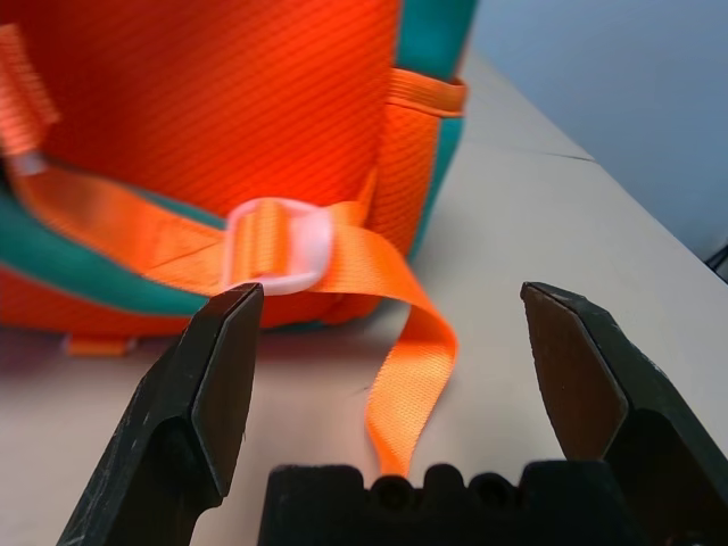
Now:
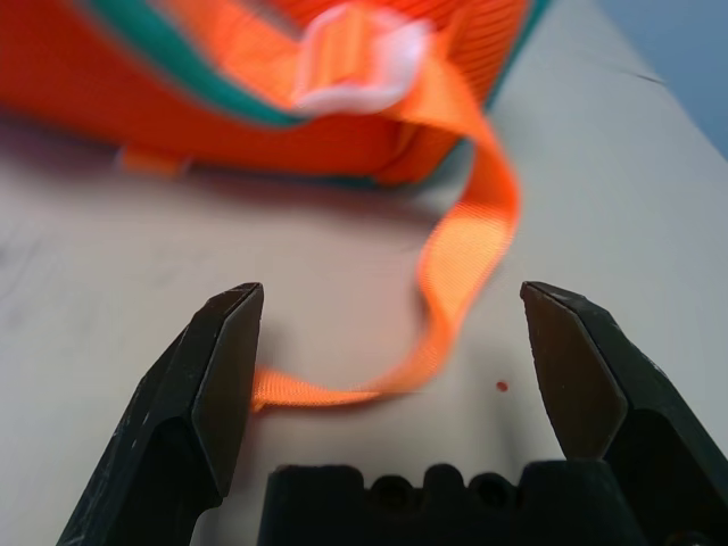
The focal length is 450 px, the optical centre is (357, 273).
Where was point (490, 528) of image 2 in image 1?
on the gripper
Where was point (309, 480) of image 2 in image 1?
on the gripper
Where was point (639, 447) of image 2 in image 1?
on the gripper
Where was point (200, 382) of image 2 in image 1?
on the gripper
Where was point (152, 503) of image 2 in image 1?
on the gripper
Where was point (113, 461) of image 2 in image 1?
on the gripper
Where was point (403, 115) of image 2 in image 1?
[328, 283]
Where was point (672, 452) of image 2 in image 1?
on the gripper
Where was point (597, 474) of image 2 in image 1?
on the gripper
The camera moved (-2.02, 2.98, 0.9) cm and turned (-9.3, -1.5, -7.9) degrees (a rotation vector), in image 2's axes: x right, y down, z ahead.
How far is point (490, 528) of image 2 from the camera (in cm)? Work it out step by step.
Match in image 1: it moves with the camera, so can't triangulate
Depth by eye ~ 5.5 cm
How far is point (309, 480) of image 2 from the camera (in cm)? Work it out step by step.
Match in image 1: it moves with the camera, so can't triangulate
Depth by eye ~ 6.0 cm
